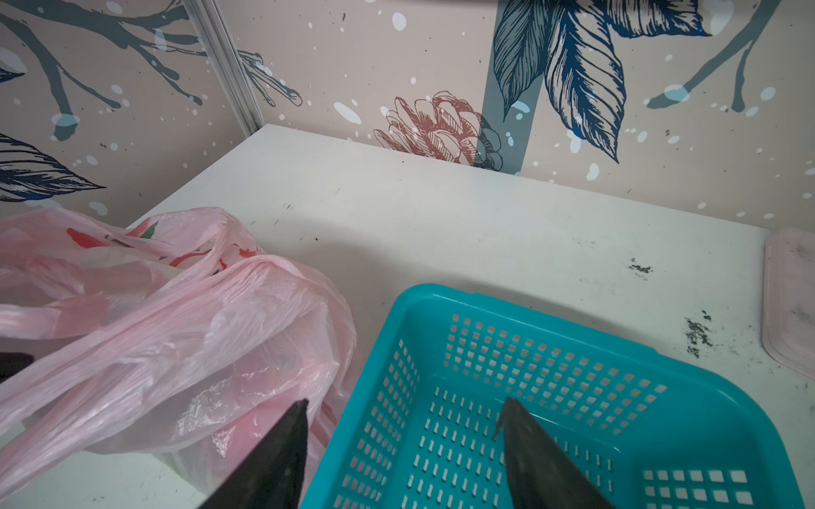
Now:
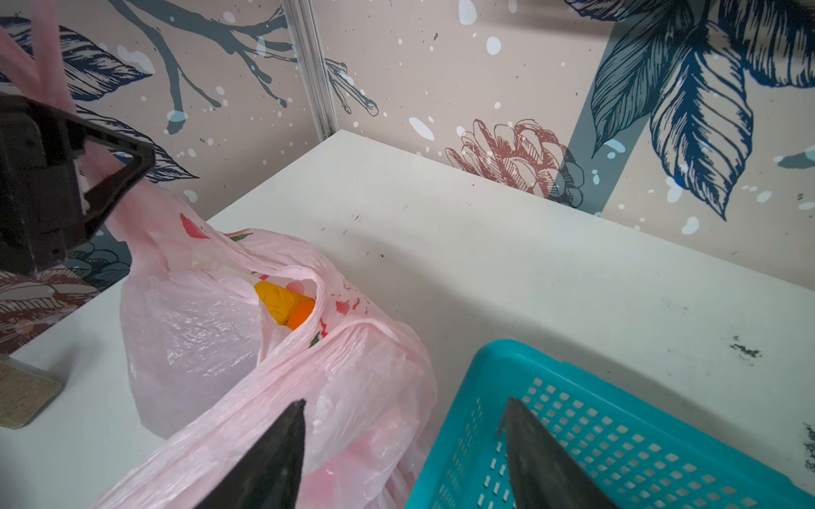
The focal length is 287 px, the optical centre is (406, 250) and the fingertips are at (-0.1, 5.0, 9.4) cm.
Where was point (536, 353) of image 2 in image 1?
[450, 290]
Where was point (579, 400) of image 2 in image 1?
[491, 325]
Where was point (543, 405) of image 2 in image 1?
[465, 339]
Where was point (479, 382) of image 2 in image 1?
[400, 324]
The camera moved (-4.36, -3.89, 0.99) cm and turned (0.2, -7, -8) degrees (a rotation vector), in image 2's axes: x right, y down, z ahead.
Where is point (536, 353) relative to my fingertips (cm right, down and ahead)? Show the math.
Match in image 1: (450, 290)
Lens distortion: small
Without the rotation = (450, 290) rotated by (-0.2, 7, 8) degrees = (480, 300)
Shift in x = 480 - 536 = -56 px
Pixels from centre = 480 - 406 = 74 px
Depth = (focal length * move right - pixels from centre * move ahead) / shift = (287 * (-4.36) - 74 * 0.99) / (-56) = (-1251.32 - 73.26) / (-56) = -1324.58 / (-56) = 23.7 cm
Right of the camera ~ 10.7 cm
Down from the camera ~ 8.0 cm
From the fingertips = (right, down, depth) - fingertips = (10.7, 8.0, 23.7) - (-0.1, 5.0, 9.4) = (10.8, 3.0, 14.3) cm
Between the fingers? no
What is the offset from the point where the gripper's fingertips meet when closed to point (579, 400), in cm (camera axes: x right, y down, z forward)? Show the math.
Match in image 1: (491, 325)
Lens distortion: small
Without the rotation = (491, 325) rotated by (-0.2, 7, 8) degrees = (519, 343)
Shift in x = 519 - 579 = -60 px
Pixels from centre = 519 - 406 = 113 px
Depth = (focal length * move right - pixels from centre * move ahead) / shift = (287 * (-4.36) - 113 * 0.99) / (-60) = (-1251.32 - 111.87) / (-60) = -1363.19 / (-60) = 22.7 cm
Right of the camera ~ 13.8 cm
Down from the camera ~ 11.2 cm
From the fingertips = (right, down, depth) - fingertips = (13.8, 11.2, 22.7) - (-0.1, 5.0, 9.4) = (13.9, 6.2, 13.3) cm
Between the fingers? no
